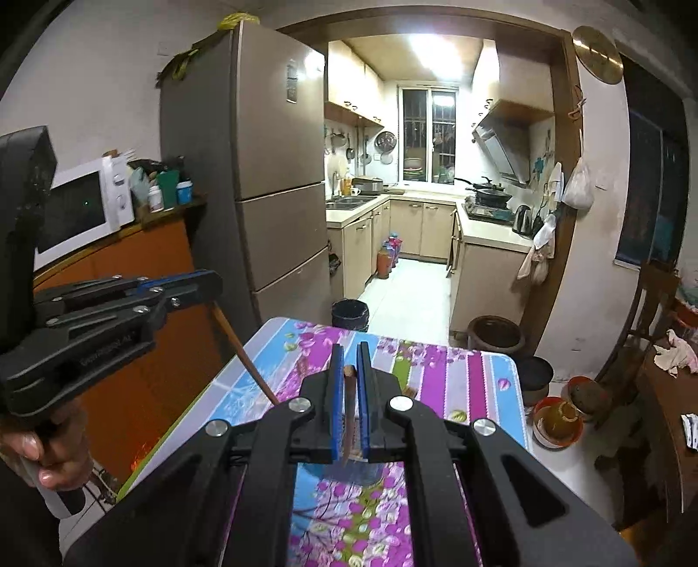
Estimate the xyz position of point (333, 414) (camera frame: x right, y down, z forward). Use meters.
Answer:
(-0.005, 0.040, 0.077)

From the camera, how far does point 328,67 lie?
144.8 centimetres

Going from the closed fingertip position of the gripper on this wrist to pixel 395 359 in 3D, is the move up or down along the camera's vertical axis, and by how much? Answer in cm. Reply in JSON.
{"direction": "down", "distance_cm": 15.4}

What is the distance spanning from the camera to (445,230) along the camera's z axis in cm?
293.3

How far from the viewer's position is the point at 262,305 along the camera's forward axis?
1.031 meters

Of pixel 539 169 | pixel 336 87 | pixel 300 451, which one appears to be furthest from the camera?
pixel 336 87

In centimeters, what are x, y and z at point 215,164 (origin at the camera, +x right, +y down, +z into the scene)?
(-49.5, -45.2, 81.3)

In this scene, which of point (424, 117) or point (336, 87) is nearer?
point (336, 87)

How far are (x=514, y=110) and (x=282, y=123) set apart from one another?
146.2cm

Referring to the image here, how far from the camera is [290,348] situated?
0.742 metres

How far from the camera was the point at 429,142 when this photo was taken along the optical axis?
3038 millimetres

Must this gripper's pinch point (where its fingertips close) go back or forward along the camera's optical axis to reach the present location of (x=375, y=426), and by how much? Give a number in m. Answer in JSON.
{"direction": "back", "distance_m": 0.057}

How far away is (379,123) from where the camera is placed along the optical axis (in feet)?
8.823

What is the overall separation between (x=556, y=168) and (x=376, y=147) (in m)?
2.552

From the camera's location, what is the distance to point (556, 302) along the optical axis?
1182 mm

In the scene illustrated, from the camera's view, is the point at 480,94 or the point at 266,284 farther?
the point at 480,94

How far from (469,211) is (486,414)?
6.135 feet

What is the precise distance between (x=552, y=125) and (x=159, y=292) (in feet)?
6.399

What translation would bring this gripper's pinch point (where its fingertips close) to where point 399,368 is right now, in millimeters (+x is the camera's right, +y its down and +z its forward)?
(124, 172, 536)

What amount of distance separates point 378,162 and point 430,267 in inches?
59.87

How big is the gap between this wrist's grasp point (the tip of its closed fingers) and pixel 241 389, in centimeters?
58.4

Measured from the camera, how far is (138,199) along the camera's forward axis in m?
0.673

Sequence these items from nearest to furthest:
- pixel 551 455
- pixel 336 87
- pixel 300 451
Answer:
pixel 300 451, pixel 551 455, pixel 336 87

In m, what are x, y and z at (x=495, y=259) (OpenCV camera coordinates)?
(0.905, -0.179, 1.497)

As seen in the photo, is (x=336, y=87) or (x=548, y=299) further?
(x=336, y=87)

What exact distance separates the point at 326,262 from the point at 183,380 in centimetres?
96.0

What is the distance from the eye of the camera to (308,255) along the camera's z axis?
1277 millimetres
